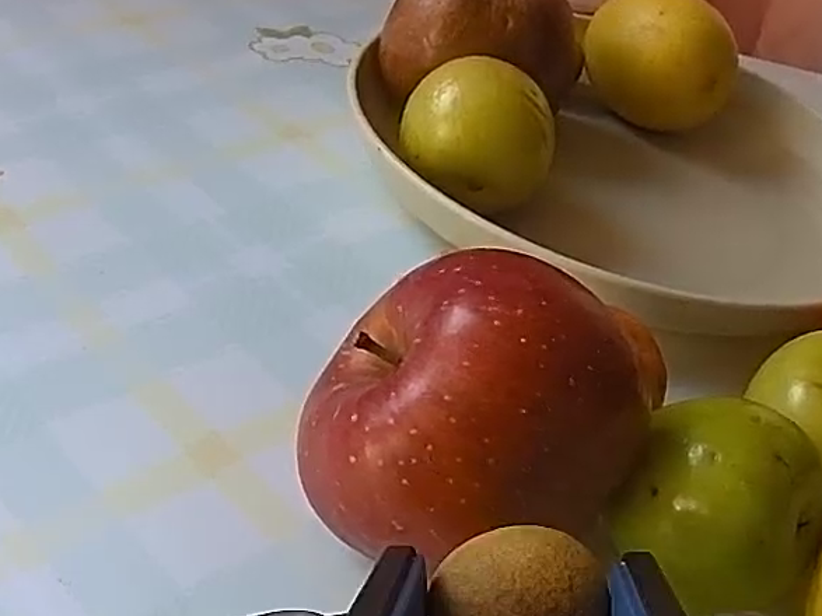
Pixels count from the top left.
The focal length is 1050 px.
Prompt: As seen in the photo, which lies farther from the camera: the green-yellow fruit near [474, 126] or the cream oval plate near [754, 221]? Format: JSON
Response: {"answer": "cream oval plate"}

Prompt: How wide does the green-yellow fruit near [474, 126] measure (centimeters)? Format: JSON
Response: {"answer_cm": 4.6}

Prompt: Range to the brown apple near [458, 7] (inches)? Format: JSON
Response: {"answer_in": 12.8}

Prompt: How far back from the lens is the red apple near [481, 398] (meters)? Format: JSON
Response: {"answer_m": 0.181}

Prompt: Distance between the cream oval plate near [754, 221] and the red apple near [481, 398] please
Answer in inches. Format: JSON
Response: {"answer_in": 8.1}

